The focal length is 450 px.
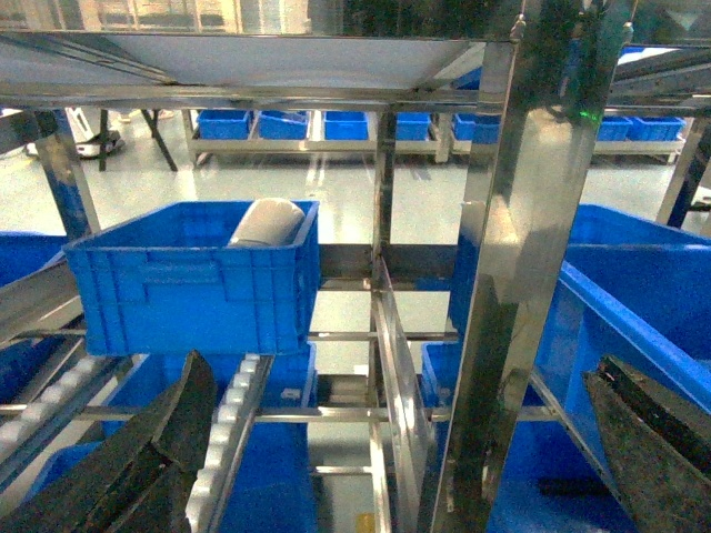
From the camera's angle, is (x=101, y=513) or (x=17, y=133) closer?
(x=101, y=513)

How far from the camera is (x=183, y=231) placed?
1.02 metres

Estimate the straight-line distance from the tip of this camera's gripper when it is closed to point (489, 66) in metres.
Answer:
0.14

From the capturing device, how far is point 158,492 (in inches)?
2.94

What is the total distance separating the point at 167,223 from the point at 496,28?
905mm

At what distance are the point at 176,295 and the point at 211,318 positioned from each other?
5.6cm

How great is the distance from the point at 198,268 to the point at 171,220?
417 mm

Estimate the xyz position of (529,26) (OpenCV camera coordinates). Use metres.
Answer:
(0.056, -0.086, 0.153)

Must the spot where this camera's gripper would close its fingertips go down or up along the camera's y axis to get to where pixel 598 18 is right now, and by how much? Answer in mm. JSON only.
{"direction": "up", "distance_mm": 110}

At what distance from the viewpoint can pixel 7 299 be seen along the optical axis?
79.5cm

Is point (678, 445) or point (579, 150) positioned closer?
point (678, 445)

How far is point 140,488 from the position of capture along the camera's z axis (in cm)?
7.0

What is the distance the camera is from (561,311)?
52.1cm

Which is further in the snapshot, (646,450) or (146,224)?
(146,224)

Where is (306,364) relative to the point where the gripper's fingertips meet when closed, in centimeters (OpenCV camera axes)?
(-16.1, 20.4, 102.0)

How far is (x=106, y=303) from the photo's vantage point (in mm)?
614

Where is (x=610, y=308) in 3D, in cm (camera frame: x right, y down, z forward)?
(22.2, 3.1, 40.6)

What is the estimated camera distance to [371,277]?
1.04m

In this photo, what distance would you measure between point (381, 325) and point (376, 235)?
0.947 ft

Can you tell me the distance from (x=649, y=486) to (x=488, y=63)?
0.511 ft

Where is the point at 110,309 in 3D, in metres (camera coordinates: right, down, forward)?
(-0.357, 0.049, 0.618)

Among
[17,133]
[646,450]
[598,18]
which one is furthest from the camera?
[17,133]

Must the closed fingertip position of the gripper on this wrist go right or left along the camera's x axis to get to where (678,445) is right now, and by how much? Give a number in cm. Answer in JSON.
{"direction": "right", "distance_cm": 4.5}

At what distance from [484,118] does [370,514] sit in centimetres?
115.6

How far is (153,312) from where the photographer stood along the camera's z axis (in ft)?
2.04

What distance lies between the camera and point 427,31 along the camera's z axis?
15.6 centimetres

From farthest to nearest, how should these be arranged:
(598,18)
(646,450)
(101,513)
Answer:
1. (598,18)
2. (646,450)
3. (101,513)
